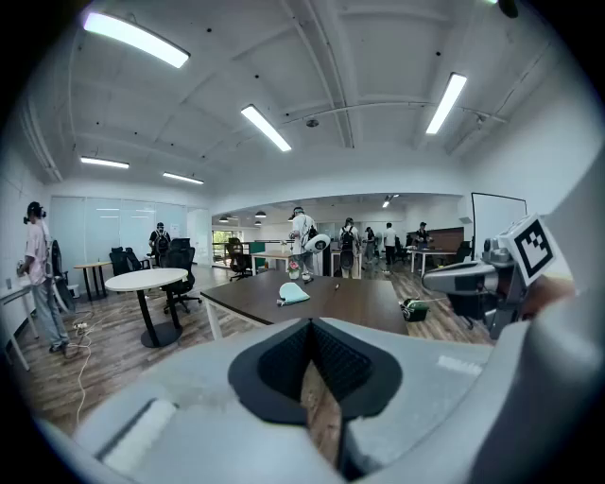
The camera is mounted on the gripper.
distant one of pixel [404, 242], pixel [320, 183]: Pixel [404, 242]
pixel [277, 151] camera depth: 3.5m
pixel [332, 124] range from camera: 2.4m
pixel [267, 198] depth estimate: 3.9m
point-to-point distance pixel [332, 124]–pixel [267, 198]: 2.5m
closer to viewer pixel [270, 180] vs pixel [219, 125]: Pixel [219, 125]
